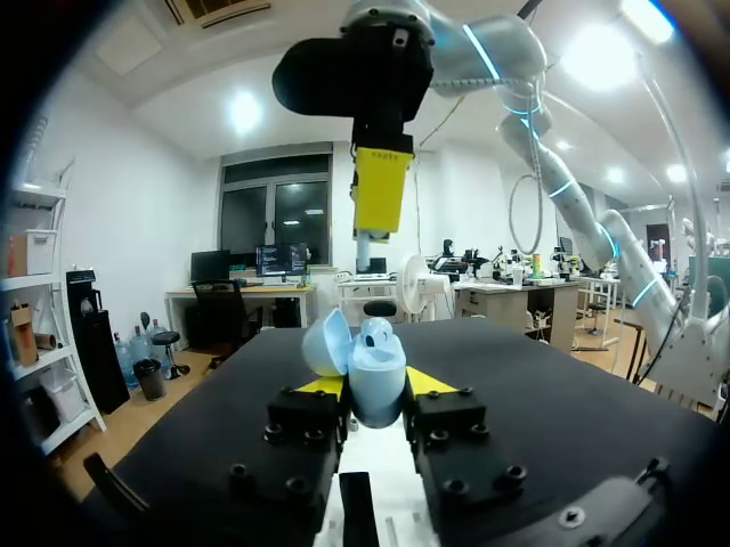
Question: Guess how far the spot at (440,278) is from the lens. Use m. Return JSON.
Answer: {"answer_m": 1.19}

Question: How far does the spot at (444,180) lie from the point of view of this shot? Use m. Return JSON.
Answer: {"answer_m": 2.70}

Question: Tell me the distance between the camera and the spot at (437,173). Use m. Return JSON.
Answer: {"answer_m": 2.74}

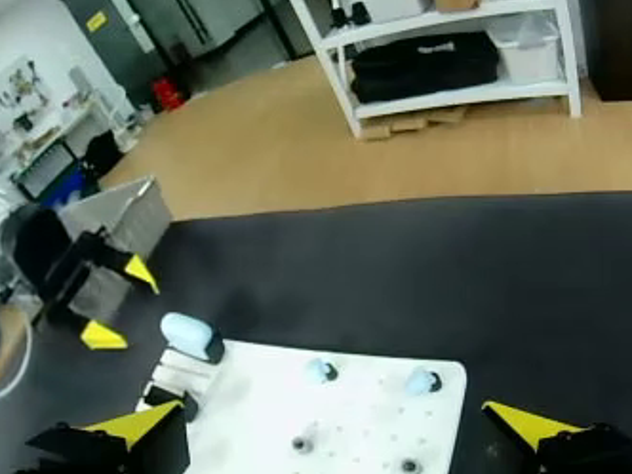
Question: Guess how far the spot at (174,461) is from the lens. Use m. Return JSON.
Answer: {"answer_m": 0.09}

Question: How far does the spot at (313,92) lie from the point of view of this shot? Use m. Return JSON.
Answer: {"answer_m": 2.92}

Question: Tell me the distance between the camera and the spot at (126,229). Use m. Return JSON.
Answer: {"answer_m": 0.54}

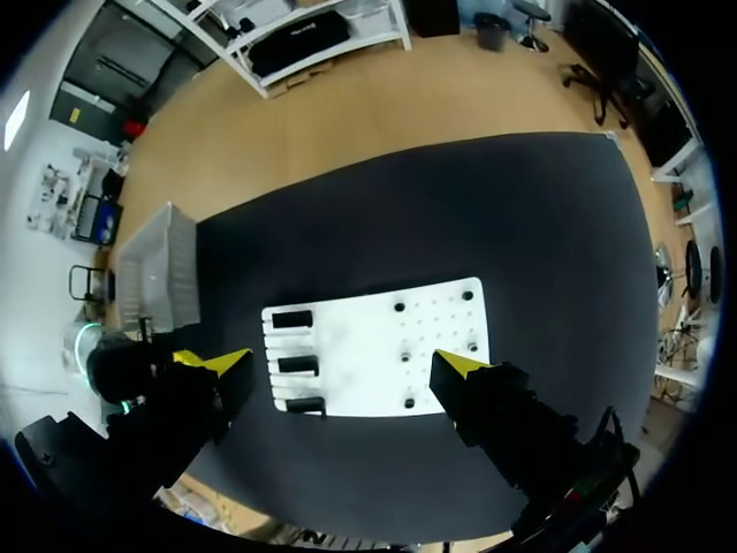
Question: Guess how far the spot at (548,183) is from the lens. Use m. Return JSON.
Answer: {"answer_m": 0.24}

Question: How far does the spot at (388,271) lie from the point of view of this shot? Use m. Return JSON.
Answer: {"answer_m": 0.30}

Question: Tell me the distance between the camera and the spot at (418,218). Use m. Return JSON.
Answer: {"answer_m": 0.29}

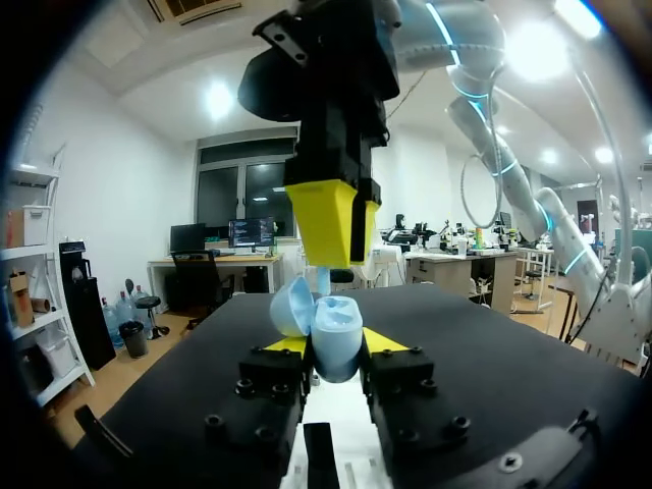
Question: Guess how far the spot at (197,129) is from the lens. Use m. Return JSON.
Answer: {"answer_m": 2.17}

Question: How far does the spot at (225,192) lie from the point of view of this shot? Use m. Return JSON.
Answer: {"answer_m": 2.72}

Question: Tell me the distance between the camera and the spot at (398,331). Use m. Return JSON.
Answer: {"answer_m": 0.37}

